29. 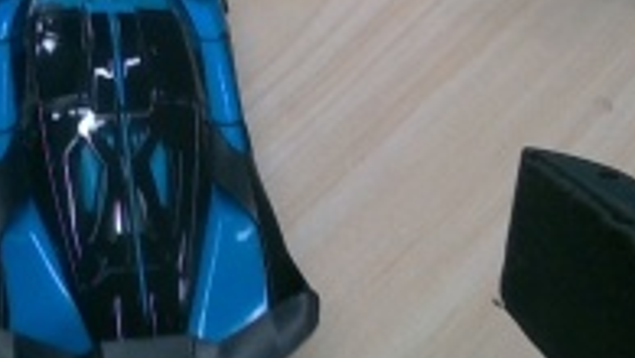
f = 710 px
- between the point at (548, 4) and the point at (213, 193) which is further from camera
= point at (548, 4)
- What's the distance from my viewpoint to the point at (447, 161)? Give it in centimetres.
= 21.4
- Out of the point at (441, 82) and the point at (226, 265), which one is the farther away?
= point at (441, 82)
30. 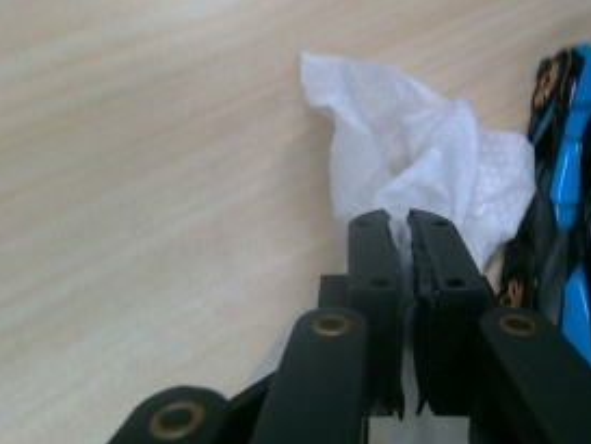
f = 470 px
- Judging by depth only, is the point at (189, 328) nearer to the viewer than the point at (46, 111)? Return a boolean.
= True
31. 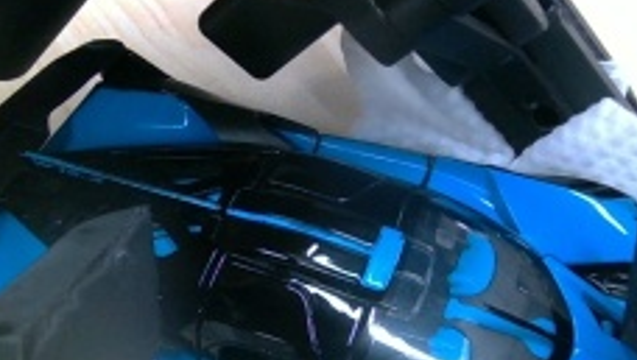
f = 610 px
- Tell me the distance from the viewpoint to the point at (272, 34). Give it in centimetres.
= 11.1
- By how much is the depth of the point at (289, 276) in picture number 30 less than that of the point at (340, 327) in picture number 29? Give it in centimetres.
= 3.2
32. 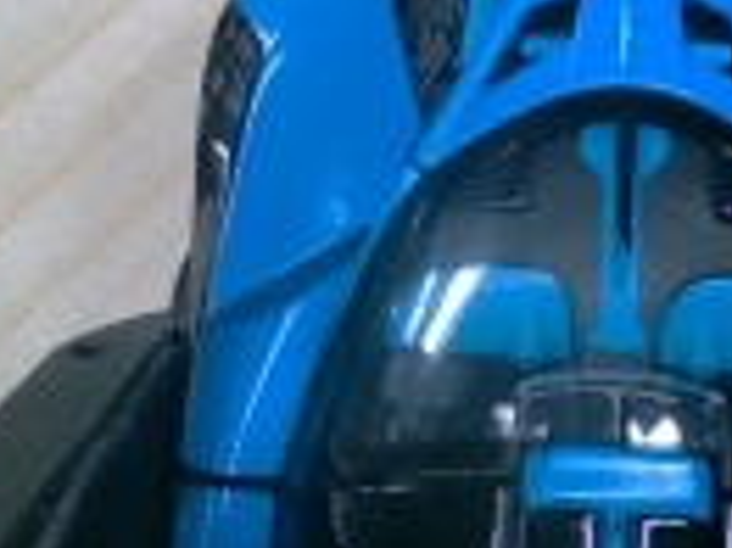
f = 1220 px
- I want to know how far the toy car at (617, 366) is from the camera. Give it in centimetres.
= 7.7
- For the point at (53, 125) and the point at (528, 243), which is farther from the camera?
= point at (53, 125)
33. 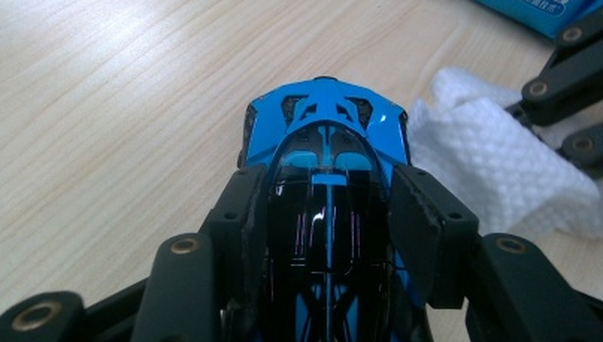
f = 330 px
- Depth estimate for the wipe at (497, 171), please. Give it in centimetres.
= 9.4
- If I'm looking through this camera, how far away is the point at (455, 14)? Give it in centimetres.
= 19.8
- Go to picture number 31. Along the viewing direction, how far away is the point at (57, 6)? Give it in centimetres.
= 13.5
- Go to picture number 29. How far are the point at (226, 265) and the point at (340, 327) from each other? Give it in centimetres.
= 4.7
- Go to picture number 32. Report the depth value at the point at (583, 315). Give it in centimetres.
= 7.9
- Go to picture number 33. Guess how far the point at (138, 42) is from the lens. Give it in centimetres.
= 18.1
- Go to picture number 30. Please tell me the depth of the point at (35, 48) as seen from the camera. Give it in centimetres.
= 17.2
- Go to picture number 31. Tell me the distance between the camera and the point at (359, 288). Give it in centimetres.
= 9.5
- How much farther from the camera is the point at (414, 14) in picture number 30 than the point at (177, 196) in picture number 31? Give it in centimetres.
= 8.0
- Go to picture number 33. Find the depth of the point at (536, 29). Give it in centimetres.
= 18.3
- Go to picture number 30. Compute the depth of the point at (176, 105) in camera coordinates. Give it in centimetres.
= 16.7
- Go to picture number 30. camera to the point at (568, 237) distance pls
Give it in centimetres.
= 12.6
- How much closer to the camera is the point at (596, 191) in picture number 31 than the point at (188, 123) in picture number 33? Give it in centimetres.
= 4.8
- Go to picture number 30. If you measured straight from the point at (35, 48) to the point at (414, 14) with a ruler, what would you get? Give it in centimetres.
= 14.2
